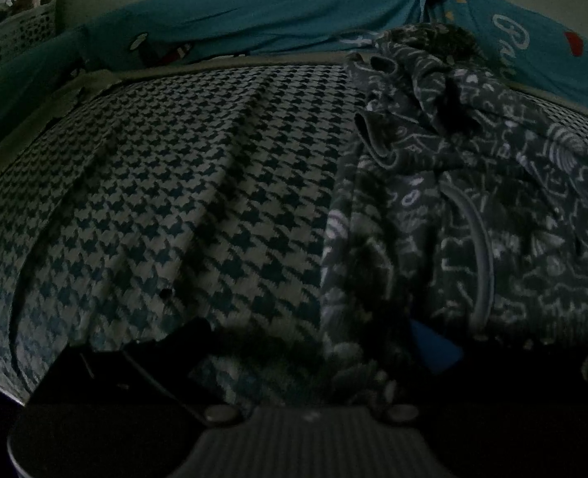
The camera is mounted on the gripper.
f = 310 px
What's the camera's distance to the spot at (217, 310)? about 16.1 centimeters
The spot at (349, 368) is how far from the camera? about 12.1 centimeters
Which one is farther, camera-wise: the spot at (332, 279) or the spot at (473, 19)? the spot at (473, 19)
